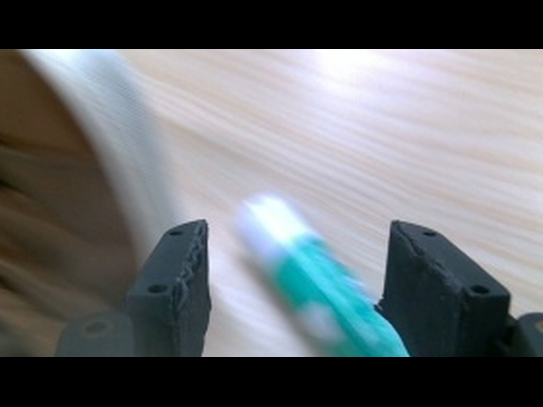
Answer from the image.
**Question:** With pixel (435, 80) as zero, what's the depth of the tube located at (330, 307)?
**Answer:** Close to -10.8 cm.

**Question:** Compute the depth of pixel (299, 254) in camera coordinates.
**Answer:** 15.1 cm.

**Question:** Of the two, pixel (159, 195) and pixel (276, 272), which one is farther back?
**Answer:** My answer is pixel (276, 272).

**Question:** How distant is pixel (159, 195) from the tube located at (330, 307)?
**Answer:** Best guess: 6.6 cm.

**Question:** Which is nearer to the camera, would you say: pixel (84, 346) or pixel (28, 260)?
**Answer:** I'd say pixel (84, 346).

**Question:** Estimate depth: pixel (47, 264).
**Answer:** The camera is 18.3 cm from pixel (47, 264).

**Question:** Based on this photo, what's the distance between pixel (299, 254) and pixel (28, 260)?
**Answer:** Somewhere around 12.5 cm.

